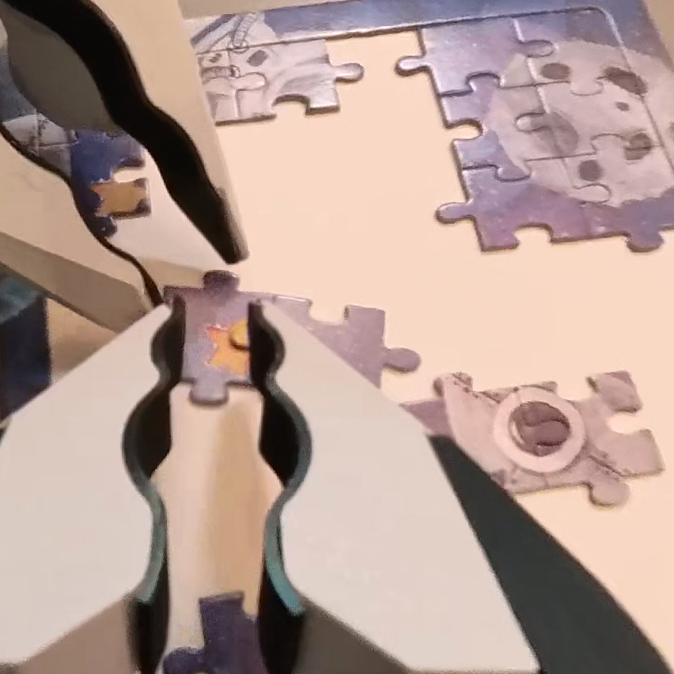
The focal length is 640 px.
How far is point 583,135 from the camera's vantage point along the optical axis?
0.710 feet

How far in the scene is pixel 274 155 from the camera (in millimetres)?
198

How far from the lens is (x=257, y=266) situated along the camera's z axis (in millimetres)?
183

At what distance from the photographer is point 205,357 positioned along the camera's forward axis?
0.556 feet

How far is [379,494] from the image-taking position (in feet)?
0.28

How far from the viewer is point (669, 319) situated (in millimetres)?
198

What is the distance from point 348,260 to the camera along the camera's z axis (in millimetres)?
189

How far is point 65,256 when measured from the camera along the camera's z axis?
124 mm
